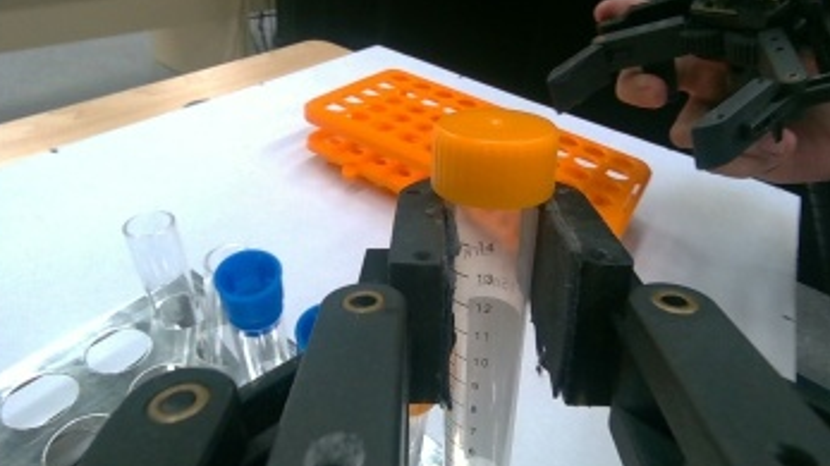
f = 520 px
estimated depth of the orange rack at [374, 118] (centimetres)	38.9
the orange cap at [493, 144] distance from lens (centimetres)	8.3
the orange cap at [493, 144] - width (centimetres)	2.1
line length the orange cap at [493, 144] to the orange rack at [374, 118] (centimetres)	31.7
